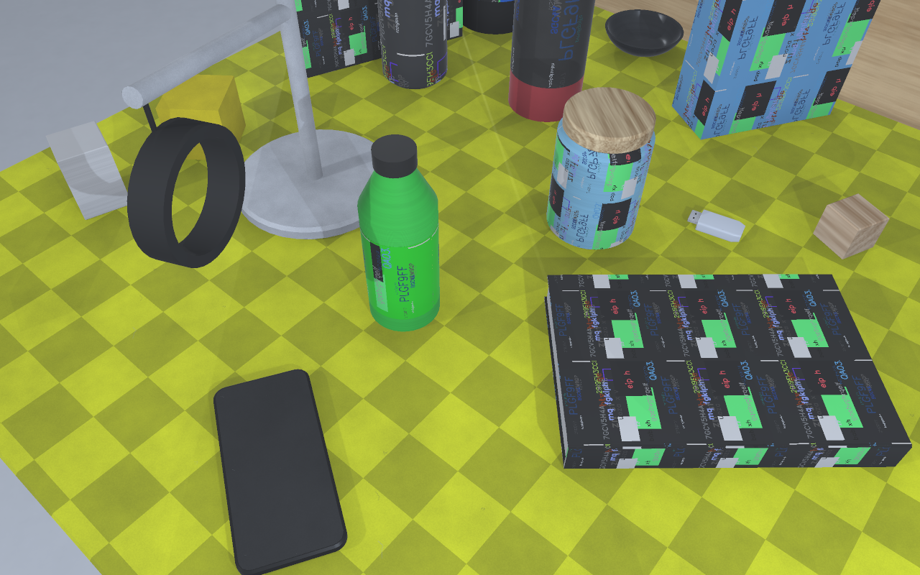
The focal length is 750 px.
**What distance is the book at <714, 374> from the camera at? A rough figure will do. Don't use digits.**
Fifty-three centimetres.

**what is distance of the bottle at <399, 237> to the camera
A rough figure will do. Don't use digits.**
Fifty-one centimetres.

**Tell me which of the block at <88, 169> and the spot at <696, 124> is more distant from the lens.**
The spot at <696, 124>.

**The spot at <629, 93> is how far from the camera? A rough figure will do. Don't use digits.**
Sixty centimetres.

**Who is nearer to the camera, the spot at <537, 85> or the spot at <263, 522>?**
The spot at <263, 522>.

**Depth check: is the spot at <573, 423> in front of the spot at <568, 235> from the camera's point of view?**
Yes.

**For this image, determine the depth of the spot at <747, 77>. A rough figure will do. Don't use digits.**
Seventy-one centimetres.

